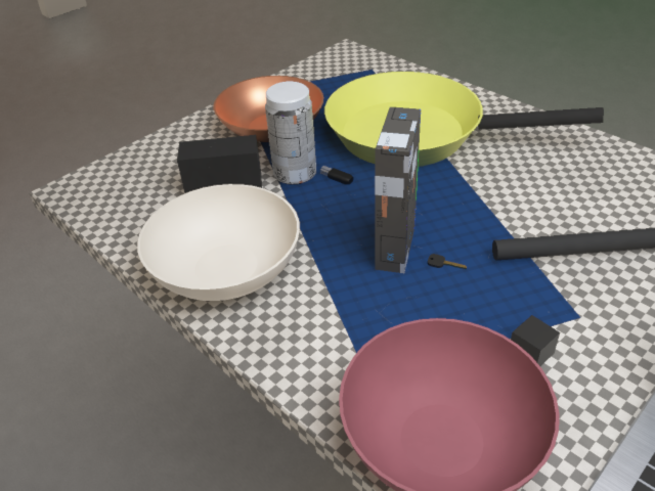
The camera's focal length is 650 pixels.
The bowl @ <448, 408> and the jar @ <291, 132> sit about 42.4 cm from each other.
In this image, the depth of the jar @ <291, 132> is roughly 86.9 cm.
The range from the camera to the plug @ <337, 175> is 92.6 cm.
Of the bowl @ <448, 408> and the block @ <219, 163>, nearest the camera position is the bowl.
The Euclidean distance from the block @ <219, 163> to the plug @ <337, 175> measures 16.7 cm.
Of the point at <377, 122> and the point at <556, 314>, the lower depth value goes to the point at <556, 314>.
